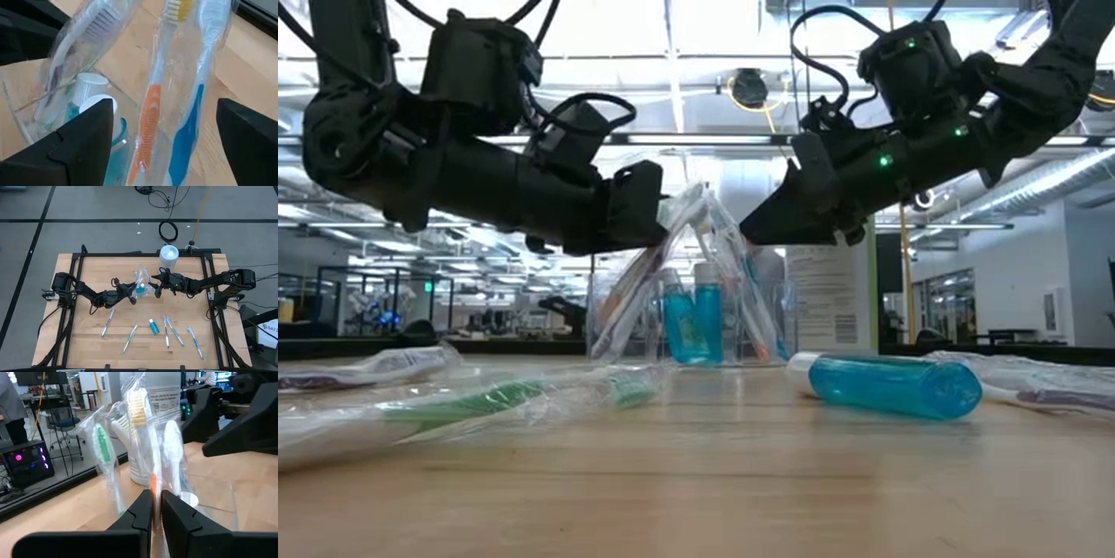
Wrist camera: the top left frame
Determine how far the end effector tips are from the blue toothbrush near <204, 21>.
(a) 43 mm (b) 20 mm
(a)
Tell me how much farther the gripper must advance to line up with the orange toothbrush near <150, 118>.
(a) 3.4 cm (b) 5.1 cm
(a)
